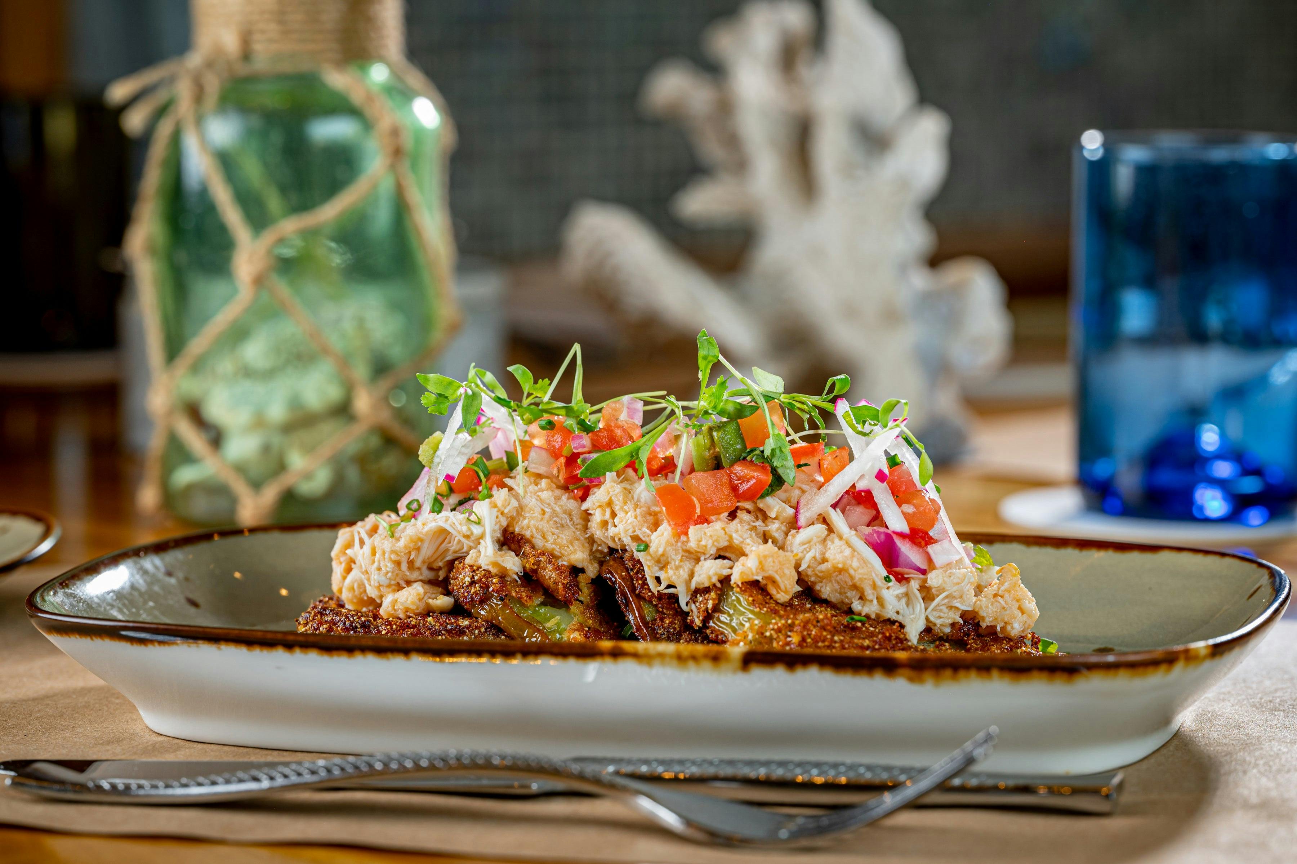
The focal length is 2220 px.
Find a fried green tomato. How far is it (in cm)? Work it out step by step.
Pixel: (837, 627)
Opposite edges: (709, 617), (1039, 650)
Apparent size = sqrt((1039 - 709)**2 + (650 - 617)**2) = 332 px
True size ~ 6.8 cm
Depth = focal length * true size / apparent size = 2220 * 6.8 / 332 = 45.5 cm
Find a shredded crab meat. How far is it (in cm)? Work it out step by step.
Pixel: (694, 555)
Opposite edges: (341, 529), (1016, 571)
Apparent size = sqrt((1016 - 341)**2 + (571 - 529)**2) = 676 px
True size ~ 14.4 cm
Depth = focal length * true size / apparent size = 2220 * 14.4 / 676 = 47.3 cm
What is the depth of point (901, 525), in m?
0.473
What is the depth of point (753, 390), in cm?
48.8
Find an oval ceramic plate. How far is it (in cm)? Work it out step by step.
Pixel: (636, 690)
Opposite edges: (27, 609), (1226, 672)
Apparent size = sqrt((1226 - 27)**2 + (672 - 609)**2) = 1201 px
True size ~ 23.3 cm
Depth = focal length * true size / apparent size = 2220 * 23.3 / 1201 = 43.1 cm
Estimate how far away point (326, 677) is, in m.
0.433
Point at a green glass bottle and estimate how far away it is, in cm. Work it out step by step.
Pixel: (327, 279)
Opposite edges: (280, 520), (311, 73)
Apparent size = sqrt((311 - 280)**2 + (520 - 73)**2) = 448 px
True size ~ 13.9 cm
Depth = focal length * true size / apparent size = 2220 * 13.9 / 448 = 68.9 cm
